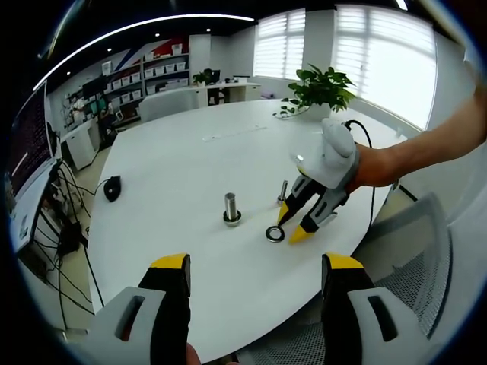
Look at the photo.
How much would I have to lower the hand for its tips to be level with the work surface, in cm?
13.7 cm
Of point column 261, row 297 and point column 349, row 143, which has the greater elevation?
point column 349, row 143
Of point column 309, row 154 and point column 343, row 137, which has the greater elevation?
point column 343, row 137
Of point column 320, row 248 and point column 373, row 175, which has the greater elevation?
point column 373, row 175
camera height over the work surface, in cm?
25.7 cm
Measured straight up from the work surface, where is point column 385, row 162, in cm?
18.2 cm
